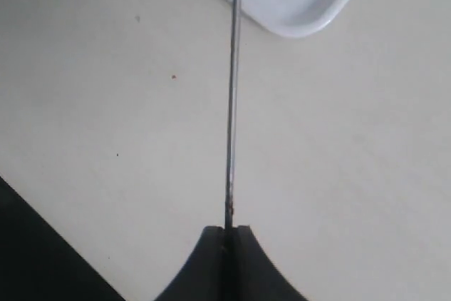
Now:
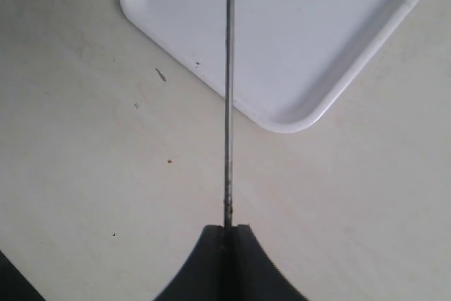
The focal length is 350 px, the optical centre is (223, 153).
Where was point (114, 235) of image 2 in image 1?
[117, 153]
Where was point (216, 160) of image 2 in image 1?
[222, 71]
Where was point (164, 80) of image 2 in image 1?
out of view
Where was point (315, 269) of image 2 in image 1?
[323, 175]
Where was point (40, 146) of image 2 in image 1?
[36, 66]
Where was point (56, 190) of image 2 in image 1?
[55, 111]
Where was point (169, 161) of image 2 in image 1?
[173, 76]
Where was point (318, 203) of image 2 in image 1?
[328, 109]
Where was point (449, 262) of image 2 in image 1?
out of view
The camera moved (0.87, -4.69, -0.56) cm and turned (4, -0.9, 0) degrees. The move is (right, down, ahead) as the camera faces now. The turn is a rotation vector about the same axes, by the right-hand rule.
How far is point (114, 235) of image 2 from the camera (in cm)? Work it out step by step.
Same point in image 1: (117, 153)
Lens distortion: small
Without the rotation = (117, 153) rotated by (-4, 0.9, 0) degrees = (123, 177)
Shift in y = 177 - 235 = -58 px
Pixels from centre = 177 - 153 = 24 px
Depth = (focal length * move down - pixels from centre * move ahead) / shift = (350 * (-4.69) - 24 * (-0.56)) / (-58) = (-1641.5 - (-13.44)) / (-58) = -1628.06 / (-58) = 28.1 cm
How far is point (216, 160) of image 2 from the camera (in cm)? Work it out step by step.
Same point in image 1: (222, 71)
Lens distortion: small
Without the rotation = (222, 71) rotated by (-4, 0.9, 0) degrees = (227, 96)
Shift in y = 96 - 160 = -64 px
Pixels from centre = 96 - 153 = -57 px
Depth = (focal length * move down - pixels from centre * move ahead) / shift = (350 * (-4.69) - (-57) * (-0.56)) / (-64) = (-1641.5 - 31.92) / (-64) = -1673.42 / (-64) = 26.1 cm
